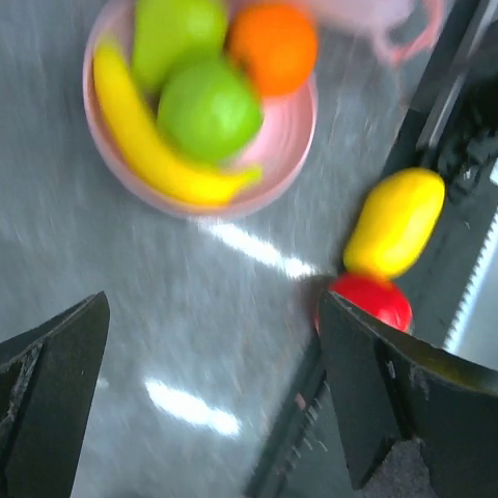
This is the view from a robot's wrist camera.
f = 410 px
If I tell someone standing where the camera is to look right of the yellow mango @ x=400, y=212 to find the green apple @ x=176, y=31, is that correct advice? No
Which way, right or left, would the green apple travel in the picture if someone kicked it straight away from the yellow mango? Left
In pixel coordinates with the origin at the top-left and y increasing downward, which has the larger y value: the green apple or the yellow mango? The yellow mango
